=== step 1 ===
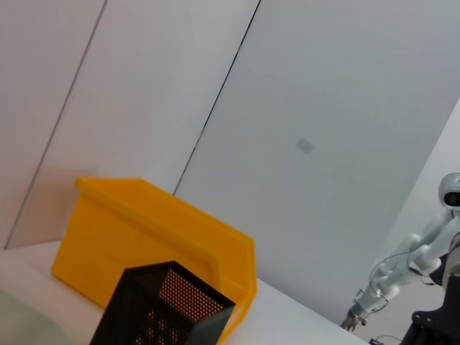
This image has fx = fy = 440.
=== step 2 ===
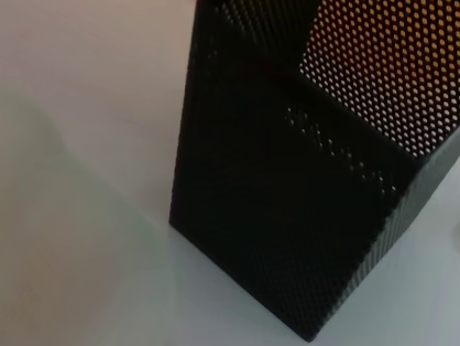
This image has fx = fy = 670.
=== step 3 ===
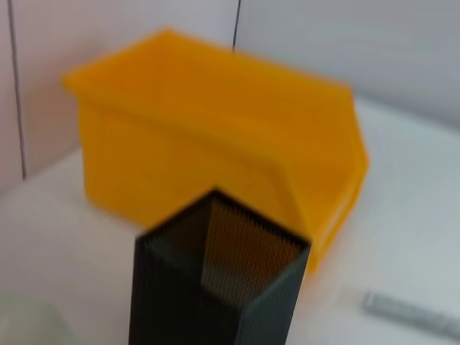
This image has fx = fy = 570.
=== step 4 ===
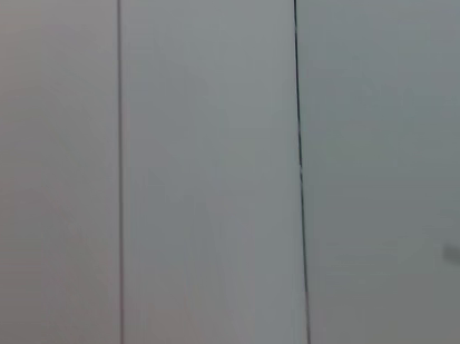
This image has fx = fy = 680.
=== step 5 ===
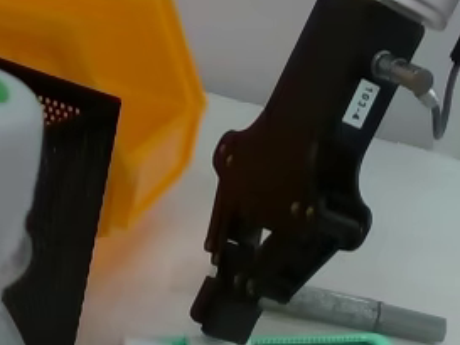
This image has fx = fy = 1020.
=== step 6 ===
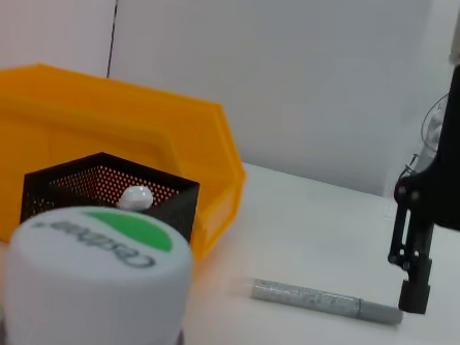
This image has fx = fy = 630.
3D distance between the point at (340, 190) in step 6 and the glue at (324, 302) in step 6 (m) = 0.32
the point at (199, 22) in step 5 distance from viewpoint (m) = 0.83
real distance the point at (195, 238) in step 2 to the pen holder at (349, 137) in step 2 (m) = 0.10
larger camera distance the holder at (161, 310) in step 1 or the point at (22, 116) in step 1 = point at (22, 116) in step 1
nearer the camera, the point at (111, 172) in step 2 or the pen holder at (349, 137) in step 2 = pen holder at (349, 137) in step 2
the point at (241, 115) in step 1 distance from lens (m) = 0.83
